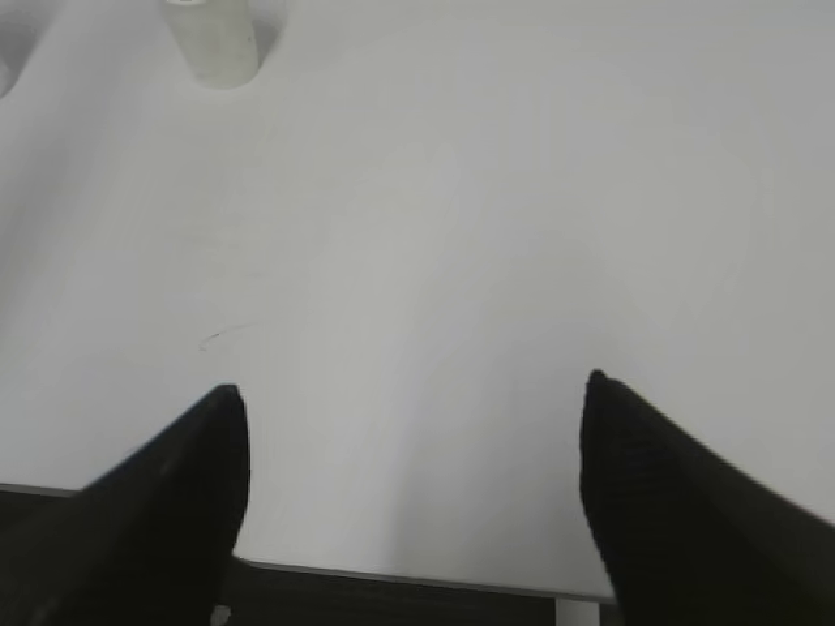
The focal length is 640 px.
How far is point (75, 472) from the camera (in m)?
0.34
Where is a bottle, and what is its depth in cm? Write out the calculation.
Position in the image: (213, 31)
Opposite edges: (179, 44), (256, 44)
Size in pixels = 256 - 179 = 77 px
Real size ≈ 5.6 cm
Distance from the camera = focal length · real size / size in pixels = 640 · 5.6 / 77 = 46.5 cm
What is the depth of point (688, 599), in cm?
8.1
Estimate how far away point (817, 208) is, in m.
0.42
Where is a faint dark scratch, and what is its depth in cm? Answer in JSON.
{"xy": [239, 326], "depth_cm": 38.2}
